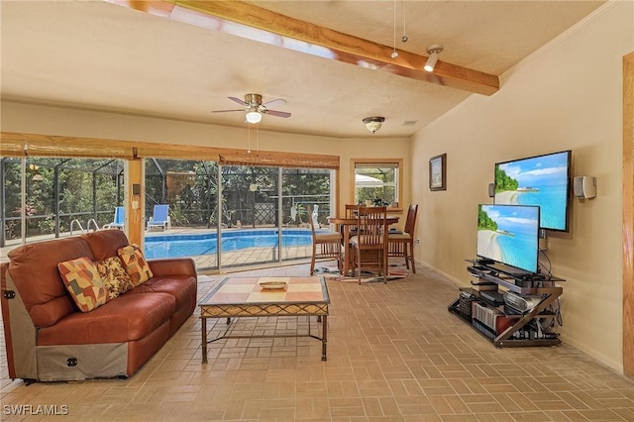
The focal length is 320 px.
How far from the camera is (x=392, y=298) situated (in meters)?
3.89

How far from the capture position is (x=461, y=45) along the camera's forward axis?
2.77 meters

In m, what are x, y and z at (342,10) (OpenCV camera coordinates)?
(0.18, -1.40, 2.23)

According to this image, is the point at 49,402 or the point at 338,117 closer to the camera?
the point at 49,402

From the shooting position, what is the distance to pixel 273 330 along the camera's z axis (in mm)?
2975

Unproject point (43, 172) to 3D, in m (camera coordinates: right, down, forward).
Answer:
(-3.86, -0.54, 4.50)

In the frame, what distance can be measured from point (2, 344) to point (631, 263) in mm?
4792

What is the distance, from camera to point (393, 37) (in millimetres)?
2605

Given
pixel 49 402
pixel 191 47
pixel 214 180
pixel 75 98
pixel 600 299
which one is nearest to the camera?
pixel 49 402

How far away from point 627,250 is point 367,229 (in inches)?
113

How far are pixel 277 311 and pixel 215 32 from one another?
7.18 ft

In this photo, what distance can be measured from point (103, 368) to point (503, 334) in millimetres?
2931

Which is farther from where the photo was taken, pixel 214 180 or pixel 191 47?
pixel 214 180

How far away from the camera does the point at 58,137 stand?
428cm

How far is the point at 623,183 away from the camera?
6.95 ft

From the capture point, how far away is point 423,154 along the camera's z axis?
5.77 meters

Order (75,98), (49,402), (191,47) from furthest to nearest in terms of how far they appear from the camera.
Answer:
(75,98) → (191,47) → (49,402)

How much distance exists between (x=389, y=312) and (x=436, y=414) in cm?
163

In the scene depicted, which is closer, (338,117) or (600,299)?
(600,299)

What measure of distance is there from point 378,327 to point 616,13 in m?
2.95

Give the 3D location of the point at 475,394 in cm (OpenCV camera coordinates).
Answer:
(97, 112, 195)

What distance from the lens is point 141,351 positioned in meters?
2.20

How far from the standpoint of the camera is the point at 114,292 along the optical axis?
8.46 ft
